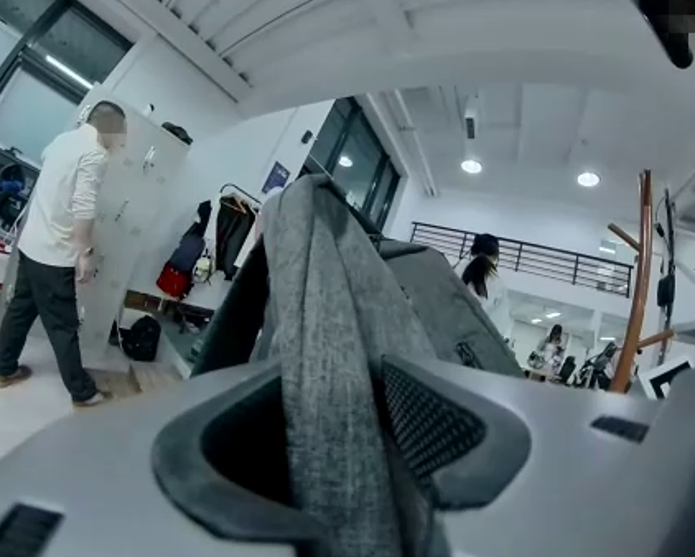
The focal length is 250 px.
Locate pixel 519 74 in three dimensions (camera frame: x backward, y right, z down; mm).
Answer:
(-1000, 1042, -1163)

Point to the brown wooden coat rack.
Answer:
[638, 294]

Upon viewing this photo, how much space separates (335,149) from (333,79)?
3.089 m

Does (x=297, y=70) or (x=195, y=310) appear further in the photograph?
(x=195, y=310)

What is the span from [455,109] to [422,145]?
152.3cm

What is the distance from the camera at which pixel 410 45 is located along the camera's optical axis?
1.188 meters

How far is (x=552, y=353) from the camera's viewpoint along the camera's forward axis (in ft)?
9.704

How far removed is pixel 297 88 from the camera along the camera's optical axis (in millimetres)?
1769

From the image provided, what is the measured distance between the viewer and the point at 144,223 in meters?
1.724

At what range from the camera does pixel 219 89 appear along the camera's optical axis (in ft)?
6.715

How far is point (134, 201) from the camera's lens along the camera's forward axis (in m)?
1.582

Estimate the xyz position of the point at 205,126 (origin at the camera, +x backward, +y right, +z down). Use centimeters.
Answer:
(-211.1, -153.2, -158.6)

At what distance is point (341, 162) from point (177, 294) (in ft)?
13.101

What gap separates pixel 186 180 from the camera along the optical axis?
7.158 ft

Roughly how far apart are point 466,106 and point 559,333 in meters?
4.367

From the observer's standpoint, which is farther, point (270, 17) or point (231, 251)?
point (231, 251)

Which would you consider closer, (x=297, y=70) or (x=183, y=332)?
(x=297, y=70)

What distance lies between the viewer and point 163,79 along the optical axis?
1564 millimetres
